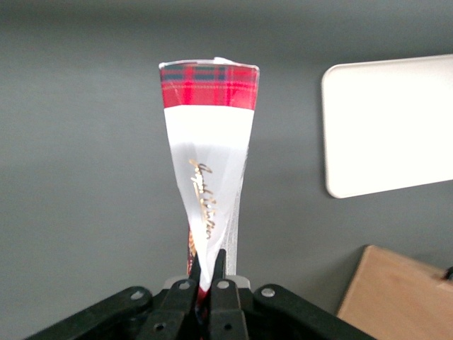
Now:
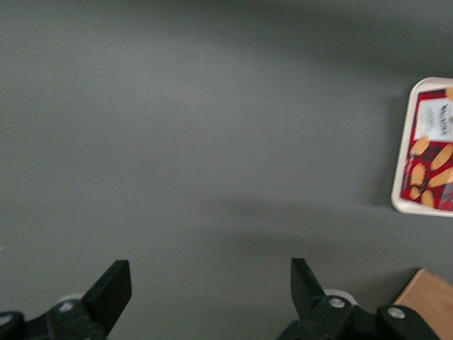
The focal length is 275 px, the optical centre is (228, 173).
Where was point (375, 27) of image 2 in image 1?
[272, 24]
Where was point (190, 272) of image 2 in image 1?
hidden
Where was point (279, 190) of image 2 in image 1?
hidden
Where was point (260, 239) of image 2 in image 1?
hidden
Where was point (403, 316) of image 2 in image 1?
on the gripper
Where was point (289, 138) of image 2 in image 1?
hidden
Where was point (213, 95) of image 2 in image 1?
[121, 127]
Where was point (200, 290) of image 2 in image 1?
hidden
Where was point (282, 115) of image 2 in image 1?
hidden
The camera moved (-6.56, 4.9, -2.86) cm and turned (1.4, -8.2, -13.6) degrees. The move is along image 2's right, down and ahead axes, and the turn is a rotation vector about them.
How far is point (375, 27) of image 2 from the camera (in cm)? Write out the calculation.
Match in image 1: (272, 24)
Lens distortion: small
Without the rotation = (272, 24) rotated by (-1.4, 8.2, 13.6) degrees = (347, 46)
Parallax in x = 347 - 375 = -28 px
Pixels from centre = 347 - 228 = 119 px
Depth = (focal length × move right - pixels from centre × move ahead) / parallax = (275 × (-6.56) - 119 × (-2.86)) / (-28) = (-1804 - (-340.34)) / (-28) = -1463.66 / (-28) = 52.3 cm
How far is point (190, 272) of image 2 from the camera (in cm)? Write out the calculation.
Match in image 1: hidden, so can't triangulate
Depth by eye ≈ 58.8 cm
